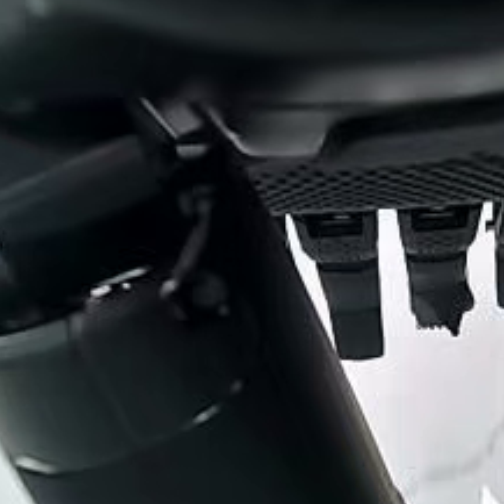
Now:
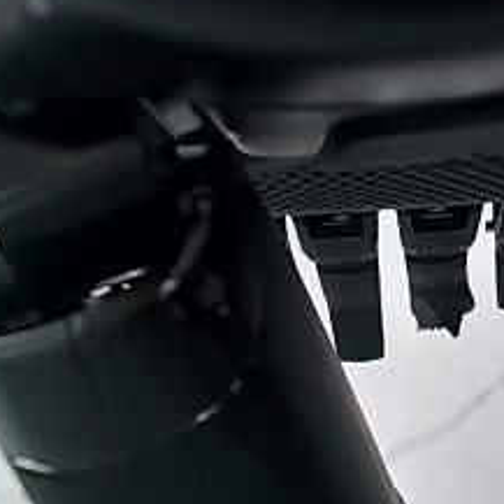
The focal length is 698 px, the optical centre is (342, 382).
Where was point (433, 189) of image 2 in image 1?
on the gripper
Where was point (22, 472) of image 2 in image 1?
on the gripper
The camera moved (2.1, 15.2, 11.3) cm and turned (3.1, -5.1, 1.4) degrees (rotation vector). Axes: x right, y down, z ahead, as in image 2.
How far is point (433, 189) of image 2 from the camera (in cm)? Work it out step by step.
Match in image 1: it moves with the camera, so can't triangulate
Depth by eye ≈ 8.2 cm
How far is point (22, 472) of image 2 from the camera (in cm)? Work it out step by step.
Match in image 1: it moves with the camera, so can't triangulate
Depth by eye ≈ 5.9 cm
